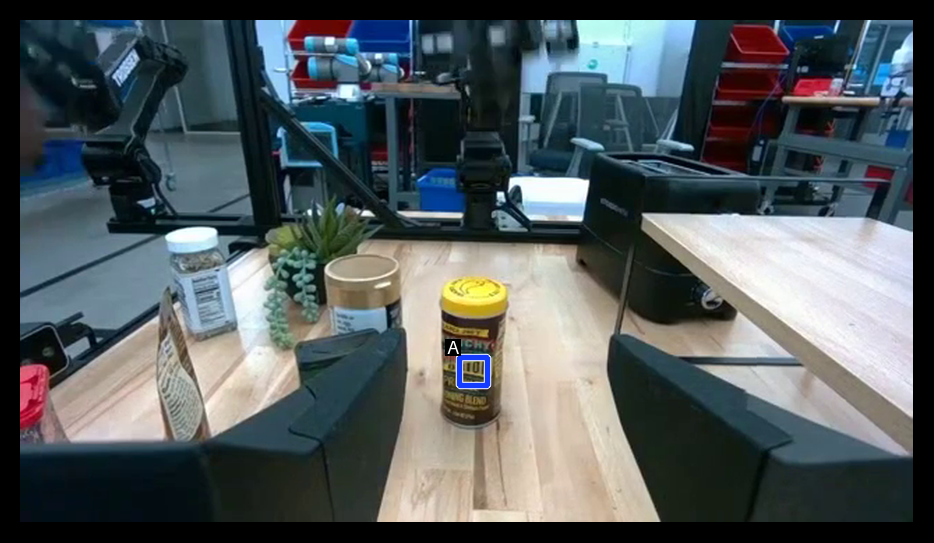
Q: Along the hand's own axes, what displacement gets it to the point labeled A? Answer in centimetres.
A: 0.7 cm left, 12.6 cm down, 18.9 cm forward
